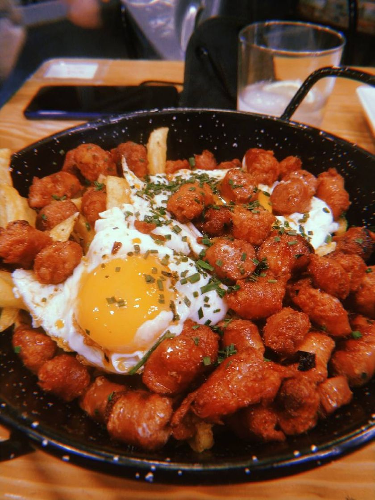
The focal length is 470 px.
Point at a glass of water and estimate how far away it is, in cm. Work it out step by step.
Position in the image: (286, 67)
Edges: (237, 97), (341, 34)
Size in the image = √((341 − 237)² + (97 − 34)²) = 122 px
Physical size ≈ 10.0 cm
Depth = focal length × physical size / size in the image = 470 × 10.0 / 122 = 38.5 cm
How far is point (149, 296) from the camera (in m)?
0.226
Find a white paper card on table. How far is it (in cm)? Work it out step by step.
Position in the image: (72, 70)
Edges: (45, 71), (97, 69)
Size in the image = √((97 − 45)² + (71 − 69)²) = 52 px
Physical size ≈ 5.5 cm
Depth = focal length × physical size / size in the image = 470 × 5.5 / 52 = 49.7 cm
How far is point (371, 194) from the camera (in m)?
0.270
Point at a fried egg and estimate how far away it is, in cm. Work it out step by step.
Position in the image: (126, 286)
Edges: (50, 334), (197, 243)
Size in the image = √((197 − 50)² + (334 − 243)²) = 173 px
Physical size ≈ 8.6 cm
Depth = focal length × physical size / size in the image = 470 × 8.6 / 173 = 23.4 cm
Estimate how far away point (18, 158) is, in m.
0.272
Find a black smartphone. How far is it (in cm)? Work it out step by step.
Position in the image: (98, 100)
Edges: (26, 106), (178, 95)
Size in the image = √((178 − 26)² + (106 − 95)²) = 152 px
Physical size ≈ 13.8 cm
Depth = focal length × physical size / size in the image = 470 × 13.8 / 152 = 42.7 cm
